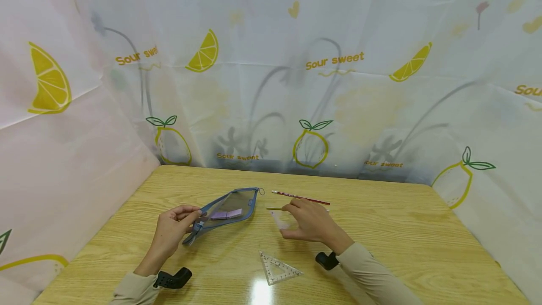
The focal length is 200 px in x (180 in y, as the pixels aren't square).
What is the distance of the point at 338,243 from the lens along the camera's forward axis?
1.262 feet

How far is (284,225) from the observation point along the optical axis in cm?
46.9

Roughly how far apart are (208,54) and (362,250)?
62.7cm

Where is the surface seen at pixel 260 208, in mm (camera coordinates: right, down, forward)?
(-47, 182, 585)

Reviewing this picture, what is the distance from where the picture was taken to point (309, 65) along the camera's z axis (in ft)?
1.880

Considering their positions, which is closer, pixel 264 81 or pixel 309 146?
pixel 264 81

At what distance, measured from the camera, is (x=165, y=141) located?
74.3 cm

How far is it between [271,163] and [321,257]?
45.3 centimetres

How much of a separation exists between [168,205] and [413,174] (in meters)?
0.885

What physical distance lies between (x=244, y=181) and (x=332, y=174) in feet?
1.243

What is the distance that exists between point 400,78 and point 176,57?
615 millimetres

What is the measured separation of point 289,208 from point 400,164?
22.12 inches

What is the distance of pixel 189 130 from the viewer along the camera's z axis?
25.68 inches

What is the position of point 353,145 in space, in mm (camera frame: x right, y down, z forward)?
(286, -30, 737)

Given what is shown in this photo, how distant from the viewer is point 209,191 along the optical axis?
0.630m

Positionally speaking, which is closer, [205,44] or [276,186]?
[205,44]

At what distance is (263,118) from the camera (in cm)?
68.9

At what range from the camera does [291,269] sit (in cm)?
44.6

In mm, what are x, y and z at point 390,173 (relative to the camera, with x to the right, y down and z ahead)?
(468, 97, 816)

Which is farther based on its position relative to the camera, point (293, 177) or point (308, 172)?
point (308, 172)

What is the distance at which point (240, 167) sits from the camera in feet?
2.710

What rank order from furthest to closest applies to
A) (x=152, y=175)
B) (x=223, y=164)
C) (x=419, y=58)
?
1. (x=223, y=164)
2. (x=152, y=175)
3. (x=419, y=58)

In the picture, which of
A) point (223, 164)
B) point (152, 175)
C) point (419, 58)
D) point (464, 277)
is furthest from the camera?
point (223, 164)
